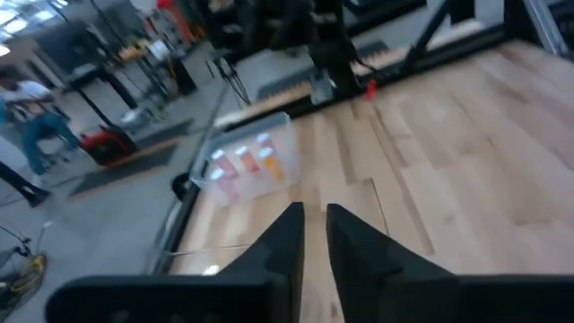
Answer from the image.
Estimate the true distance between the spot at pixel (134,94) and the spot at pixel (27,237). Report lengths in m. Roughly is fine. ~2.08 metres.
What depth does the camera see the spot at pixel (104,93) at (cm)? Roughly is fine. ~389 centimetres.
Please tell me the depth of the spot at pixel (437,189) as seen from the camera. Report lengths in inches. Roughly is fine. ~16 inches.
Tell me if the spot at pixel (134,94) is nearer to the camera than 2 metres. No.
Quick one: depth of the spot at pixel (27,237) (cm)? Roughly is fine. ~282 centimetres.
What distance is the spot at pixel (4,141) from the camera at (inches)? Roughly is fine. ~138 inches.
